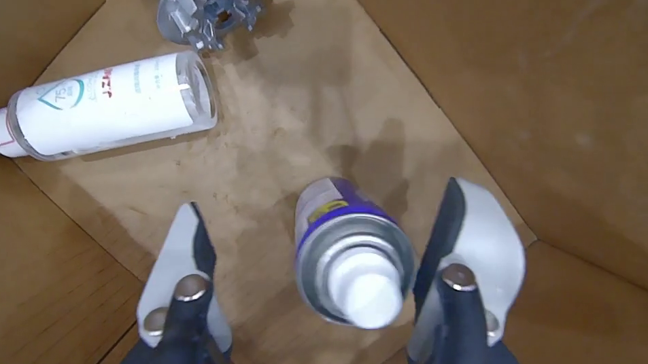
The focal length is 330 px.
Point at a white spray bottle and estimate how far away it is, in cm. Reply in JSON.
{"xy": [106, 106], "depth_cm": 15.6}
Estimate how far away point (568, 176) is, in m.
0.139
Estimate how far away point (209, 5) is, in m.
0.138
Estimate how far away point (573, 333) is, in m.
0.162
